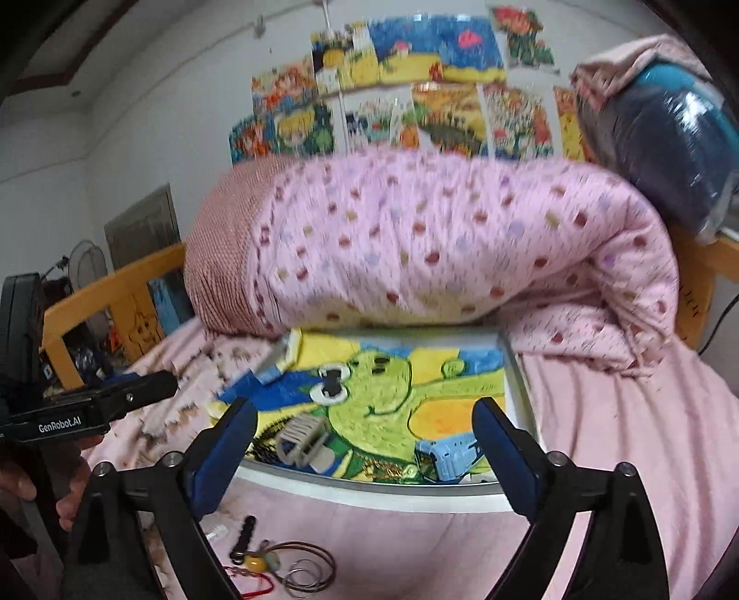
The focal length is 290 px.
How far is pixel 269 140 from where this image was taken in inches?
38.11

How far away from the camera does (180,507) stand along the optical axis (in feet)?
0.155

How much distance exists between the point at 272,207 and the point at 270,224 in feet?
0.115

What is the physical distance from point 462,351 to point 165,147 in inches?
67.42

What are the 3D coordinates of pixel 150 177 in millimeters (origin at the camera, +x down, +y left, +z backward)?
(-837, 1242, -1137)

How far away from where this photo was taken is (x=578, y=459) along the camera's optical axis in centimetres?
19.3

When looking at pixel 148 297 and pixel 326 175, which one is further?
pixel 148 297

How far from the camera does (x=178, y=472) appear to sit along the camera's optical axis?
0.198 ft

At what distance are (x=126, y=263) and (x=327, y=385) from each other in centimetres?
196.6

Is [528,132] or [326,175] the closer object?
[326,175]

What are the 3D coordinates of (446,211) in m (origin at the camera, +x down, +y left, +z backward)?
(-0.145, -0.108, -0.344)

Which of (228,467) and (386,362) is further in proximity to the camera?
(386,362)

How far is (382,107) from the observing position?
841mm

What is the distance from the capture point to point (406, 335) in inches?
16.71

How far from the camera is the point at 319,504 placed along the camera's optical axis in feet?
0.749

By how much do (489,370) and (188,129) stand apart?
162.1 cm

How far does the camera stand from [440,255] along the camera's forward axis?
1.067ft

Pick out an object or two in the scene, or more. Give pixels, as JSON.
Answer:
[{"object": "rings", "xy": [307, 573]}]
